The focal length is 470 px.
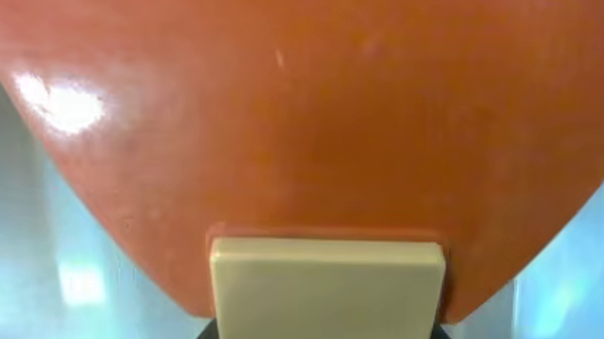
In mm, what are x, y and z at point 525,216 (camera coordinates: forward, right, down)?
(66, 32, 7)

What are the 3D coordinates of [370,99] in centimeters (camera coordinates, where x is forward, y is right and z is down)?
(6.1, 0.9, -0.9)

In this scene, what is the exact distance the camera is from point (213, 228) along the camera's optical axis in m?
0.07

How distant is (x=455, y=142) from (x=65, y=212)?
199mm

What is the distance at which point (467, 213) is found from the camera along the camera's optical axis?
6.6 cm

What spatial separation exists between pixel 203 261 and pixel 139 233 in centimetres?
1.0

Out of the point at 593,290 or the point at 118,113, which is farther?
the point at 593,290

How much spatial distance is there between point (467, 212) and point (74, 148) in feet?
0.18

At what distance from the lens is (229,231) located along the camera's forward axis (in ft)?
0.23

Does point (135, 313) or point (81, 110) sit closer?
point (81, 110)

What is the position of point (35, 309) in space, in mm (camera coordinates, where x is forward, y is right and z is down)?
(221, -123, 65)

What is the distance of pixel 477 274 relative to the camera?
0.07m

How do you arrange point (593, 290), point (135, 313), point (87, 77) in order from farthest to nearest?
point (593, 290)
point (135, 313)
point (87, 77)

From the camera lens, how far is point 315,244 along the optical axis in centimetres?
6.7

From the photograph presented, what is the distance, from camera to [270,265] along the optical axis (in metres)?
0.07

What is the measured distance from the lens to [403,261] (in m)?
0.07

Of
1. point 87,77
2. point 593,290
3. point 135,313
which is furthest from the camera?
point 593,290

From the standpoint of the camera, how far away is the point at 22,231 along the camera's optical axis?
0.21 metres

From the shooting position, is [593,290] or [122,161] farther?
[593,290]

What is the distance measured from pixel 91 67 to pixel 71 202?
0.565 feet

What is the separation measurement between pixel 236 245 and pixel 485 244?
0.04 metres

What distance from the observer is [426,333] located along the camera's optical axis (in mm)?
71

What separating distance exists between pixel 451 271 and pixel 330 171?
2.5cm
